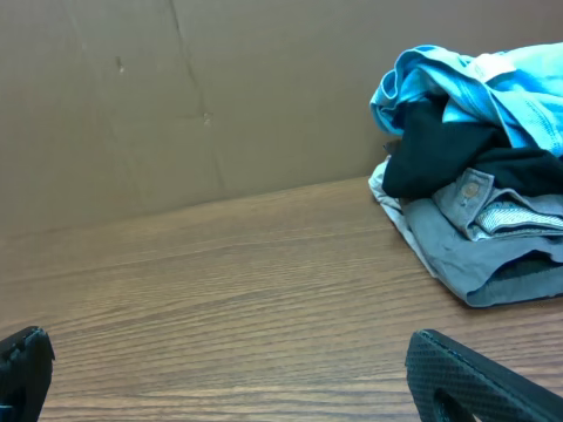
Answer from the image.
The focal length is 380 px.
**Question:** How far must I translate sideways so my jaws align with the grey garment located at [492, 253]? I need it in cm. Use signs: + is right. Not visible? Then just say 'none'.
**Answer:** +21.4

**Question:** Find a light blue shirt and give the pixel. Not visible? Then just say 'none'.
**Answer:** [514, 76]

